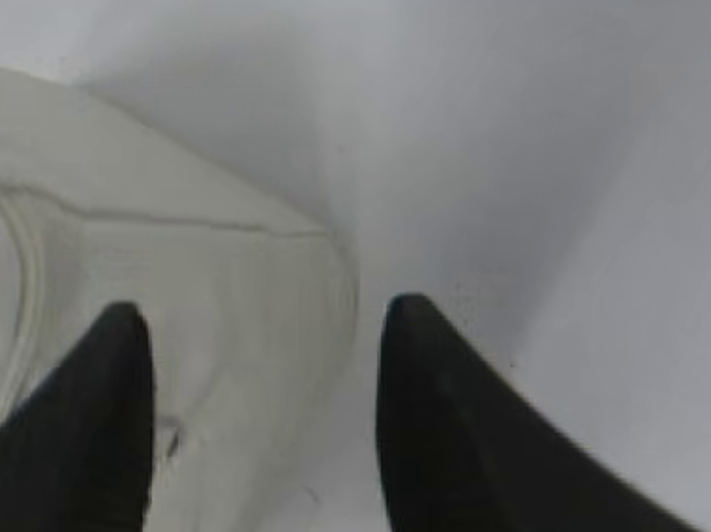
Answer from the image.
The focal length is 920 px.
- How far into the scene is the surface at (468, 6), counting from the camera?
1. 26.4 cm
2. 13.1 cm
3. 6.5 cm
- 1
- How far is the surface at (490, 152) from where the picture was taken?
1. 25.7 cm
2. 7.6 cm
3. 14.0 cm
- 1
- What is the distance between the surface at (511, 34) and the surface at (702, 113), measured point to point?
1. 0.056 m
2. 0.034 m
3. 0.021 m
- 1
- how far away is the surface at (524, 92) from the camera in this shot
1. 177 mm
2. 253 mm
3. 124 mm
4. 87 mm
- 2
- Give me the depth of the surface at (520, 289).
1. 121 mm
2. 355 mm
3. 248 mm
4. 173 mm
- 3
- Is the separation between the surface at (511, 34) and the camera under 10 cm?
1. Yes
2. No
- 2
